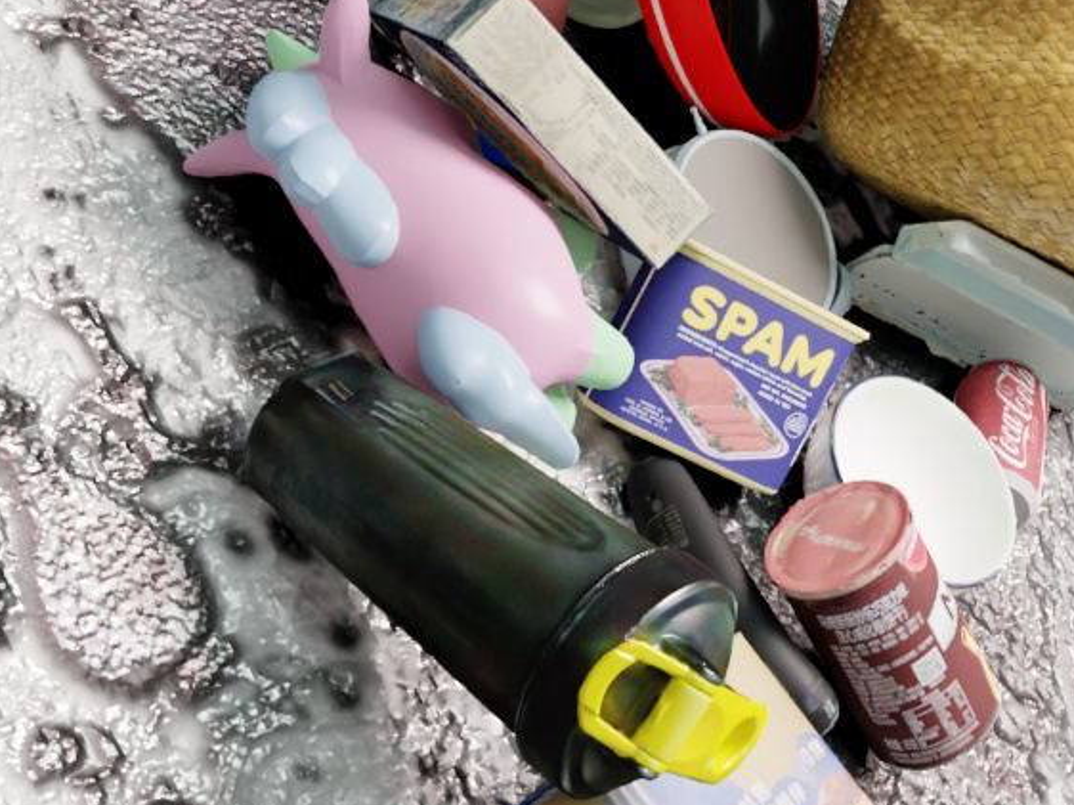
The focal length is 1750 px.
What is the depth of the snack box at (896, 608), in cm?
80.5
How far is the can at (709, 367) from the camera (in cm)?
84.8
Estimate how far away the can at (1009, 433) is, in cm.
98.2
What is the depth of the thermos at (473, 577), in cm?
66.7
